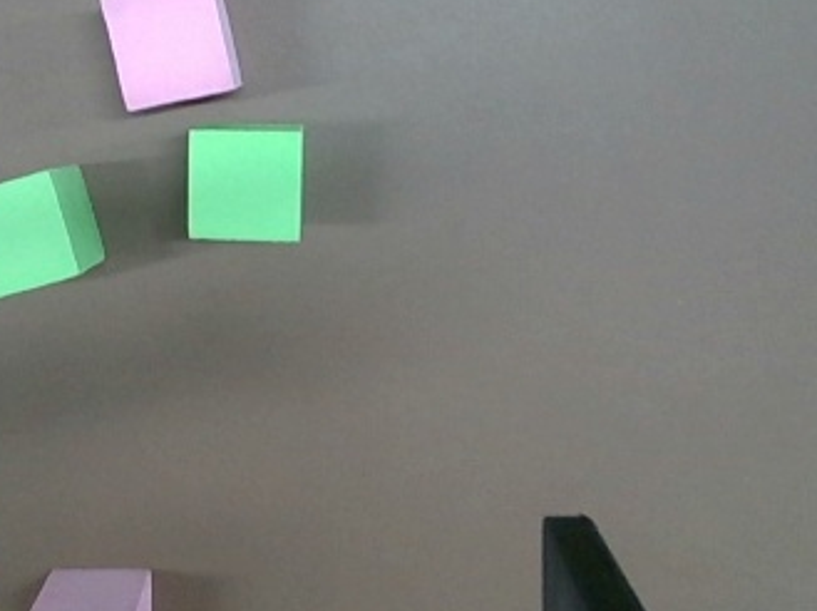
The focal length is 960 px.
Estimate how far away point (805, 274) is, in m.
0.575
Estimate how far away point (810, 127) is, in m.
0.564
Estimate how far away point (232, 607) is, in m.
0.604
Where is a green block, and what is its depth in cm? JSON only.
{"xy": [26, 229], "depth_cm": 51.3}
